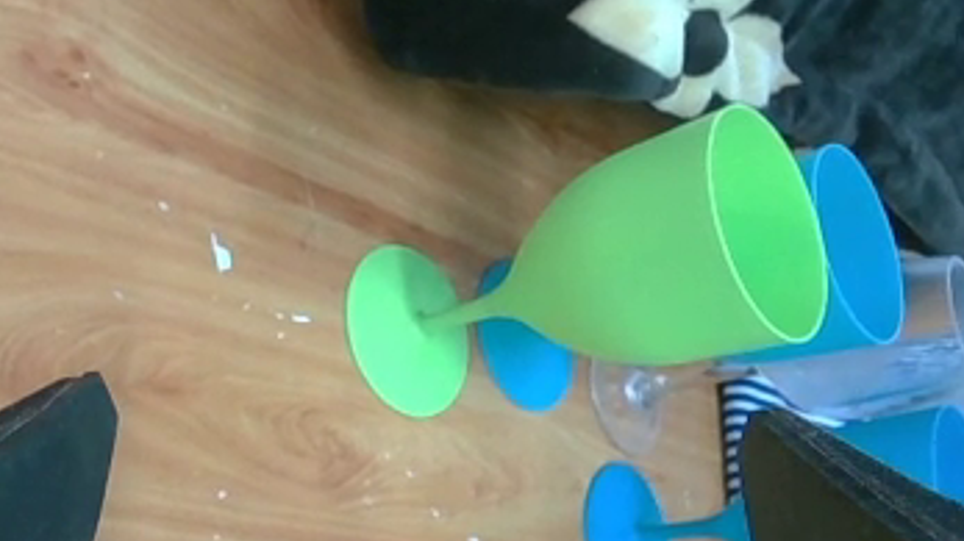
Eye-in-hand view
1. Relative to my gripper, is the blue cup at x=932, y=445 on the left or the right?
right
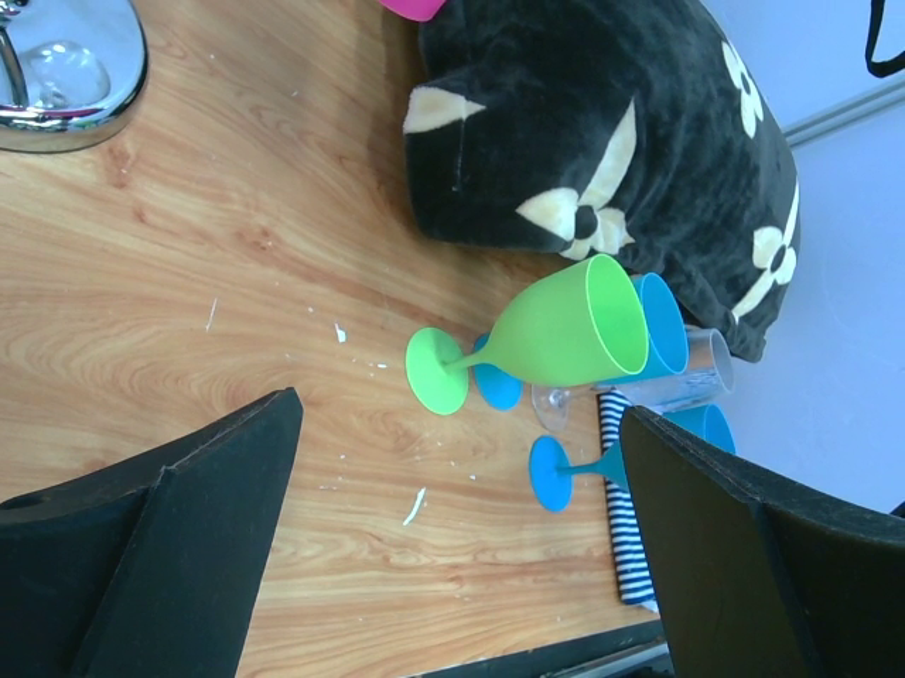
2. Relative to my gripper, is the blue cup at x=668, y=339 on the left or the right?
right
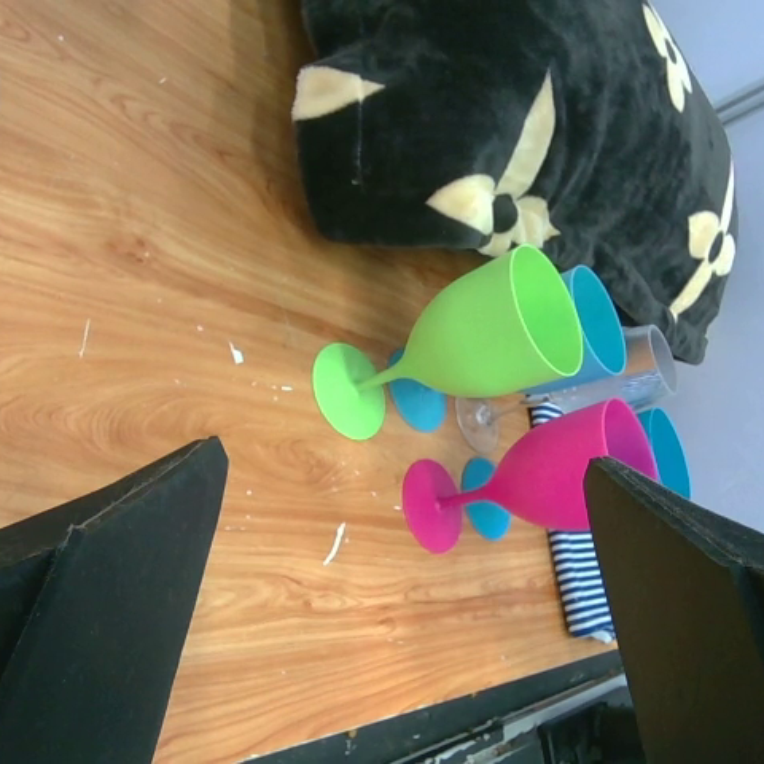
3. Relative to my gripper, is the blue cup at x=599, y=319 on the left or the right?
right
